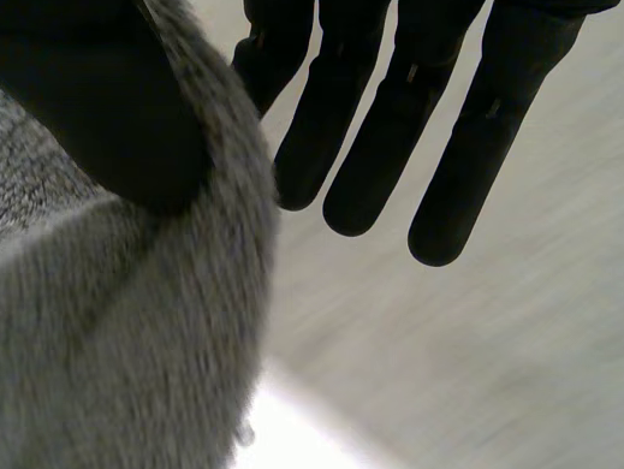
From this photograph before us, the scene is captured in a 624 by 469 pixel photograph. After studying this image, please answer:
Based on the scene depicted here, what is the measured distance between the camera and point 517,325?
465 mm

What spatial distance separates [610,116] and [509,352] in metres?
0.233

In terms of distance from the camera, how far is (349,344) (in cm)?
51.8

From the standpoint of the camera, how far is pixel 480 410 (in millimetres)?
481

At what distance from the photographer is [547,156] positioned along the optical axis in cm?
44.3

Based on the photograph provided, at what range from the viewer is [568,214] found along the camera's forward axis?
442mm

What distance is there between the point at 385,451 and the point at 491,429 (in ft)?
0.375

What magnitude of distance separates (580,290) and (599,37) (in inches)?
8.74

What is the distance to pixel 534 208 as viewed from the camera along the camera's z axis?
451 mm

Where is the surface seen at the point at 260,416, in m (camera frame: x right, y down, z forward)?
(-0.049, 0.173, 0.441)

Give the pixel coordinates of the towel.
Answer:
(54,362)

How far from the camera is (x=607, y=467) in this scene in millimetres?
449

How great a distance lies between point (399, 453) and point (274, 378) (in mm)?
158

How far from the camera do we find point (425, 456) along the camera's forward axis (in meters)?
0.502

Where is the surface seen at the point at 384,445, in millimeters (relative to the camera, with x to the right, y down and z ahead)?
(79, 232, 515)
